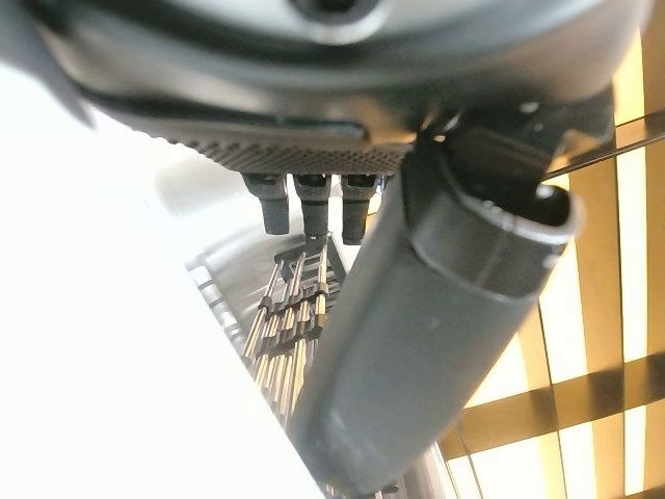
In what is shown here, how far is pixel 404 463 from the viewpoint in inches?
3.47

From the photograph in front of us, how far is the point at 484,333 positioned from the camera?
0.063 metres

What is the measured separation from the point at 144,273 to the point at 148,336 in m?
0.025

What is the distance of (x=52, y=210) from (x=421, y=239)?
0.116 m

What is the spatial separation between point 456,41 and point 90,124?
75mm

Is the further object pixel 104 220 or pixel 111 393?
pixel 104 220

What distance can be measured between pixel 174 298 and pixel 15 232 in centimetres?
6.4

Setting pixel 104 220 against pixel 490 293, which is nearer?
pixel 490 293

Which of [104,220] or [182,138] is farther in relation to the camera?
[104,220]

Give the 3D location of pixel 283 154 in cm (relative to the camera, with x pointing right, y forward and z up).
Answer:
(-1.5, 7.4, 2.6)

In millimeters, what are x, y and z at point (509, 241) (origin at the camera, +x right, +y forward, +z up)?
(27, 53, 4)

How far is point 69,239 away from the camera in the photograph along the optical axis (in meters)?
0.105

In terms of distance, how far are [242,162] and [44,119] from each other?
3.7 cm

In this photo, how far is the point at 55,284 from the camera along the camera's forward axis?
0.246 feet

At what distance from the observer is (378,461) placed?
85 millimetres

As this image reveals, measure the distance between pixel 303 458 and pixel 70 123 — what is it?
9.7 cm

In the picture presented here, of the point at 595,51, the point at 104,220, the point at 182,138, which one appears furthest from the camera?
the point at 104,220

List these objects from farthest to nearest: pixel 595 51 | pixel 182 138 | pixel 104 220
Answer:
1. pixel 104 220
2. pixel 182 138
3. pixel 595 51

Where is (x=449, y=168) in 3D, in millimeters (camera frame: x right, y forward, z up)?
(19, 58, 17)

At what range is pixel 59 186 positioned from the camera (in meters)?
0.110

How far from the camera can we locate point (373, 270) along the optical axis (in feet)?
0.213

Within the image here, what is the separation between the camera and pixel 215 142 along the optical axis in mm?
68

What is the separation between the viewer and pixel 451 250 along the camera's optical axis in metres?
0.056
